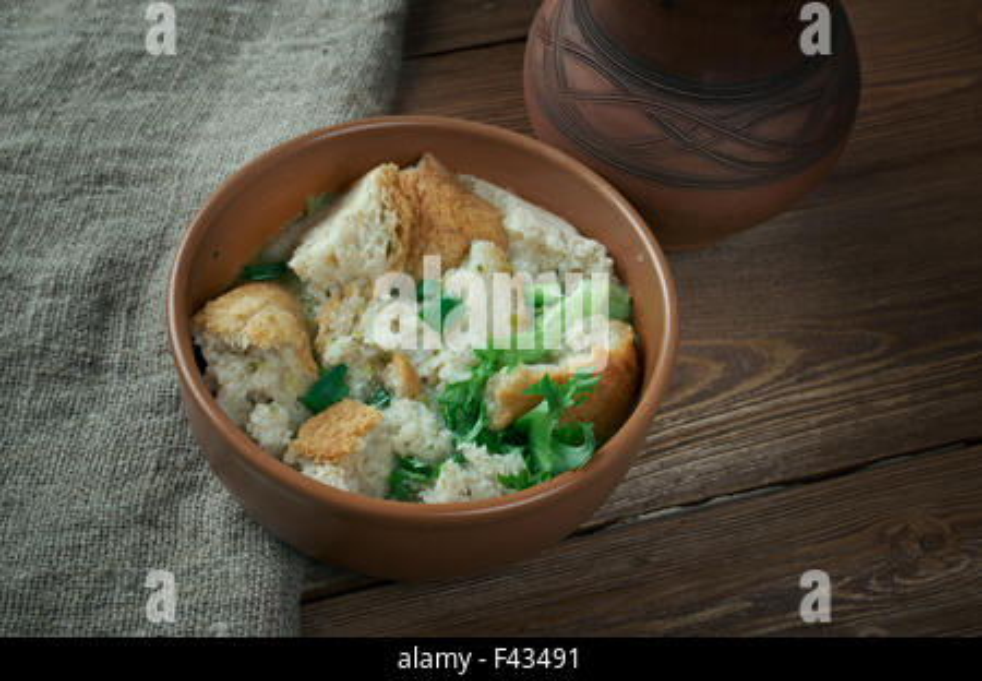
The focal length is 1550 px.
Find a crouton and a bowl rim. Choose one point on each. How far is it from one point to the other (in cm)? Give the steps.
Crouton: pixel (258, 359), depth ≈ 49.4 cm
Bowl rim: pixel (389, 505), depth ≈ 45.7 cm
Difference in the image plane ≈ 6.1 cm
Depth difference = 49.4 − 45.7 = 3.7 cm
Straight-line distance = √(difference in the image plane² + depth difference²) = √(6.1² + 3.7²) = 7.1 cm
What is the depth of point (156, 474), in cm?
51.3
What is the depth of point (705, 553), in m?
0.52
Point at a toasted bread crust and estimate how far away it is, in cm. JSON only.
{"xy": [588, 409], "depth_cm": 49.5}
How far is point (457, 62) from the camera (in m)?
0.66
